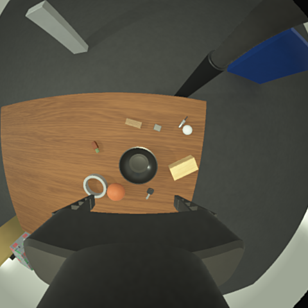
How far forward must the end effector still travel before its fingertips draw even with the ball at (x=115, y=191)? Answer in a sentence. Counting only the direction the gripper points, the ball at (x=115, y=191) is ahead of the jaw tips by 28.1 centimeters.
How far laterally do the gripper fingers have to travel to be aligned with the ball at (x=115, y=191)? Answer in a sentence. Lining my fingers up with the ball at (x=115, y=191) takes a sideways move of 6.4 centimeters left.
